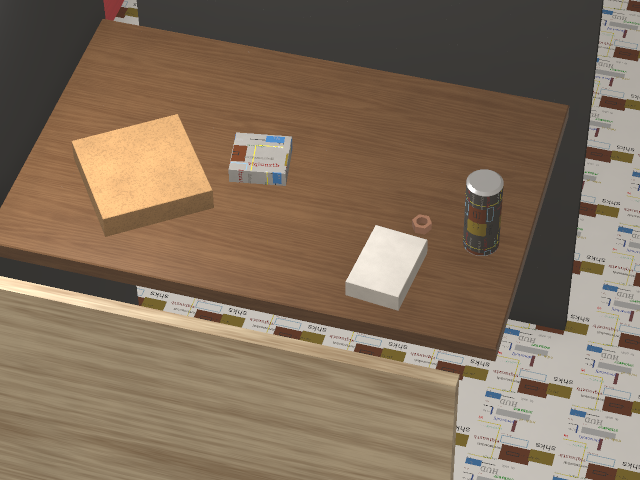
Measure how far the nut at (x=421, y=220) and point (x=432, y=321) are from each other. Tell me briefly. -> They're about 0.19m apart.
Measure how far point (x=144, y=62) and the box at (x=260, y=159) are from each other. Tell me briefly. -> They're about 0.32m apart.
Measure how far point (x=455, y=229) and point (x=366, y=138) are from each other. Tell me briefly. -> They're about 0.23m apart.
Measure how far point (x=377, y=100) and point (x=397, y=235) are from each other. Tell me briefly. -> They're about 0.32m apart.
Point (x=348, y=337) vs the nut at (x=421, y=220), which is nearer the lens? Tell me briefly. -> I'd say the nut at (x=421, y=220).
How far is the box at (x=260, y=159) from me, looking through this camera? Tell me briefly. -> Looks like 3.15m.
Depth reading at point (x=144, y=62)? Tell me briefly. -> Its depth is about 3.34m.
